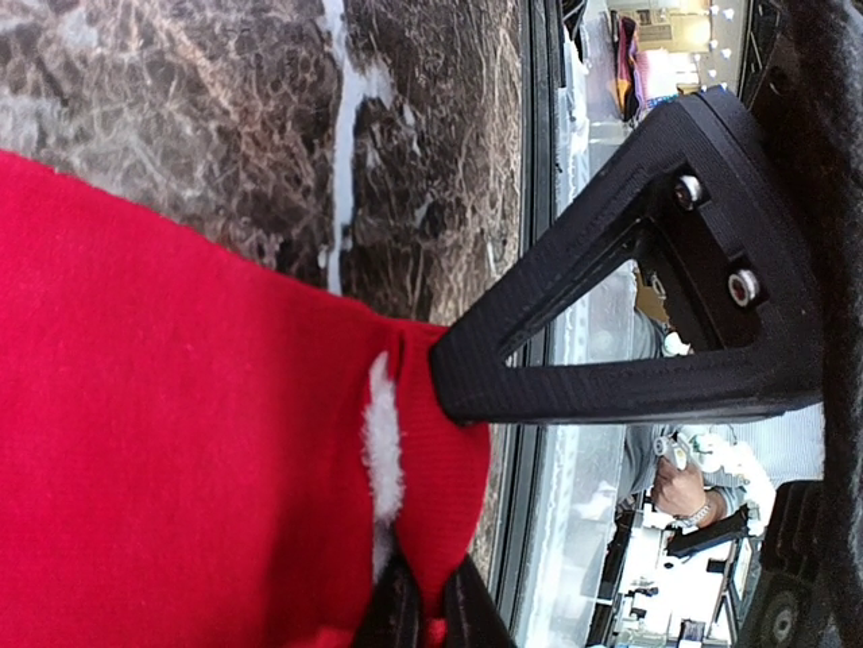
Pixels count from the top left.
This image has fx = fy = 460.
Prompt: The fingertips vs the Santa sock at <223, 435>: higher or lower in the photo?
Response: Lower

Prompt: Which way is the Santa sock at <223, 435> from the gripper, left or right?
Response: Left

